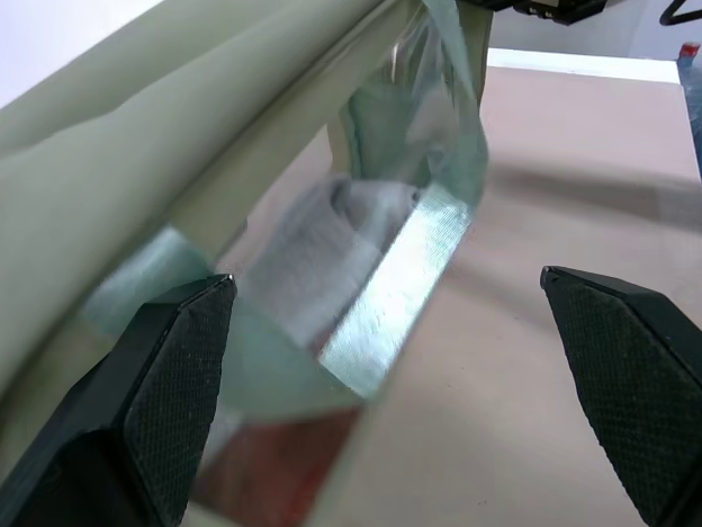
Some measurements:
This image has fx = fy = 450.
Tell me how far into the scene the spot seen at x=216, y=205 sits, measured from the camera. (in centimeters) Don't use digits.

Ten centimetres

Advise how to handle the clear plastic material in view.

Grip it gently; avoid tearing it

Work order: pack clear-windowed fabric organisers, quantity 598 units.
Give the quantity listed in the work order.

The work order lists a quantity of 598 units.

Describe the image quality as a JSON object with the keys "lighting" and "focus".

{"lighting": "bright, with some glare on shiny plastic", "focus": "soft, with blur in places"}

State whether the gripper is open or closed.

Wide open

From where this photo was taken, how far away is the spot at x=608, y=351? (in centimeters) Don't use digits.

Eight centimetres

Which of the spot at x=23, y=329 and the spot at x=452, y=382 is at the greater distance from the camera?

The spot at x=452, y=382

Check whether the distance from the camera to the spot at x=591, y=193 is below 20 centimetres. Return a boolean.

False

